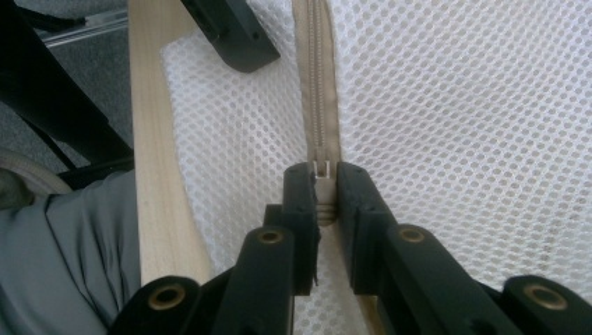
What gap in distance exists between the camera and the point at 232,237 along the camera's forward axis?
0.423ft

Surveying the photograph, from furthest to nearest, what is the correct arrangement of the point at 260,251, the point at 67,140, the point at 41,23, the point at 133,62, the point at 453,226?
the point at 41,23 > the point at 67,140 > the point at 133,62 > the point at 453,226 > the point at 260,251

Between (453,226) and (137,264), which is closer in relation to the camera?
(453,226)

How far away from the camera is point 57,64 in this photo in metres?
0.266

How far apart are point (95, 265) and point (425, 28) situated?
0.749 ft

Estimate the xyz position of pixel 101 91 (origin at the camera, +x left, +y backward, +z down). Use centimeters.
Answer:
(62.5, -97.0, -24.4)

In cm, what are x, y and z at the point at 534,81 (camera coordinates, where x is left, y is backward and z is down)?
(-11.0, -13.9, -4.0)

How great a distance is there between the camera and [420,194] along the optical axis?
0.129 meters

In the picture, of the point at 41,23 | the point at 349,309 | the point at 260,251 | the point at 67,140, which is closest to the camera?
the point at 260,251

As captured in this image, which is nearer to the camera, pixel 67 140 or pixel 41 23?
pixel 67 140

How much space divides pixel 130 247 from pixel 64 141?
0.226 metres

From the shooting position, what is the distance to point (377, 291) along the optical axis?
0.074 metres

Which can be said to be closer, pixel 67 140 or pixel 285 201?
pixel 285 201

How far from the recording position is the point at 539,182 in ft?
0.411

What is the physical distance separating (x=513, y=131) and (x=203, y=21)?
0.459 ft

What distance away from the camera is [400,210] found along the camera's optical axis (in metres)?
0.119

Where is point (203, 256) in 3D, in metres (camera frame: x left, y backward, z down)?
(0.040, -0.132, 0.039)

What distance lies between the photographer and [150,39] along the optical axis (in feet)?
0.571

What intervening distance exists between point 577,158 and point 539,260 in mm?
49

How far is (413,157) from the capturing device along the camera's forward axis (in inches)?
4.97

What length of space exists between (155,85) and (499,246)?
0.178 metres

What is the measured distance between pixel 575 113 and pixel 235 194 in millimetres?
155

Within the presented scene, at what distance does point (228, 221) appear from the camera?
0.132m
